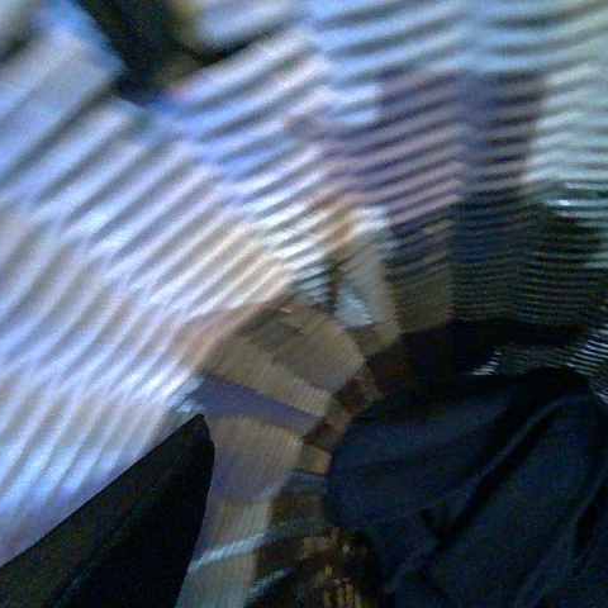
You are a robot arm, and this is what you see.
(1) Figure out whether the clothes at pixel [506, 493] lies left or right of the hand.
Solution: Right.
(2) Tool tip moves 6.9 cm along its heading. Still short of the woven basket at pixel [150, 227] afterwards? (yes/no)
Solution: No.
(3) Should you shift left or right to be lined up with the woven basket at pixel [150, 227]?
Solution: Left.
(4) To center the gripper's aim on the clothes at pixel [506, 493], which vertical direction in the camera picture?
Solution: Down.
